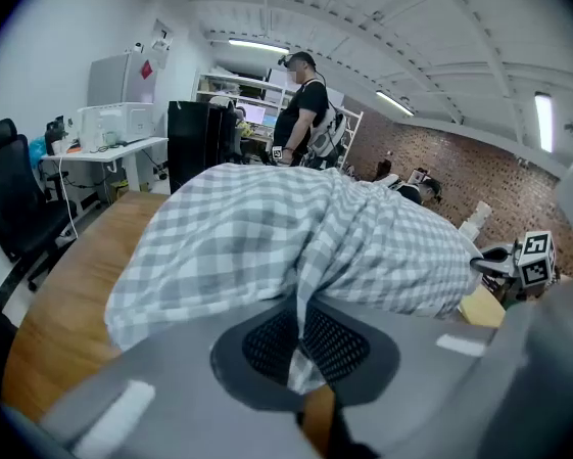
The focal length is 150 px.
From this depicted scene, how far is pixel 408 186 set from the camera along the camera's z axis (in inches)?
50.91

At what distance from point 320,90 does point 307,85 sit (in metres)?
0.097

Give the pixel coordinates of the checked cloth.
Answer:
(274, 240)

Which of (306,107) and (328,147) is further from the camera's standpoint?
(328,147)

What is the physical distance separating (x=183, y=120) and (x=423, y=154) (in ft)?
16.443

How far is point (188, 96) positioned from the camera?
217.3 centimetres

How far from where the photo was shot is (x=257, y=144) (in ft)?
11.107

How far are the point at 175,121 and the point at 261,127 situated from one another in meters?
1.998

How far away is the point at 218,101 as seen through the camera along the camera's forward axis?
57.41 inches

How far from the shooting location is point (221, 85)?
2.717m

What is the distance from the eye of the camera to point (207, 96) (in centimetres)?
259.7

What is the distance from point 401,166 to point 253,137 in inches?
166.14

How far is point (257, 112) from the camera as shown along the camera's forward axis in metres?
2.518

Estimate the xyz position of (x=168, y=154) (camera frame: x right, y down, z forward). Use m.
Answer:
(-0.990, -0.596, 1.035)

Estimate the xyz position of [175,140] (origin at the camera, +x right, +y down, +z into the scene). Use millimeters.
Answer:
(-898, -686, 981)

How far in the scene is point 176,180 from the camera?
1175 mm
